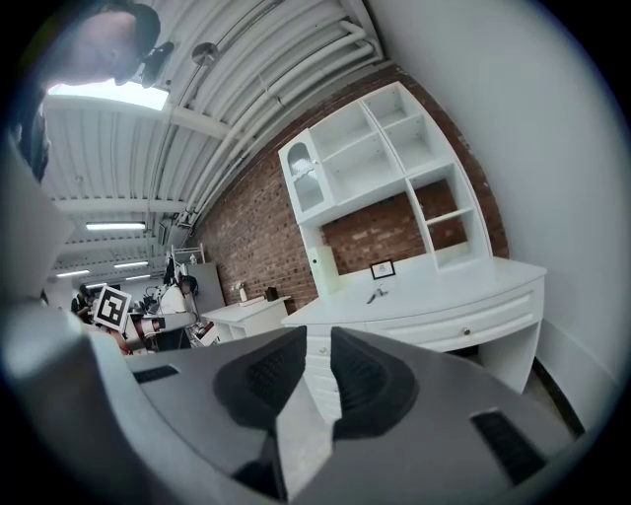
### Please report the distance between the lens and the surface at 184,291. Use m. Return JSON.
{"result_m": 1.697}

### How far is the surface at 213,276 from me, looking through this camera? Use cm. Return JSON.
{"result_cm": 218.3}

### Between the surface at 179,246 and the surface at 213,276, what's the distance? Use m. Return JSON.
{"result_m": 2.365}

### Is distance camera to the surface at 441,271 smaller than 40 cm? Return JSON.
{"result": false}

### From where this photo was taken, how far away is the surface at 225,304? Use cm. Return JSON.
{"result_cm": 223.8}

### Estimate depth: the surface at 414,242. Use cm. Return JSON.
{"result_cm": 92.2}

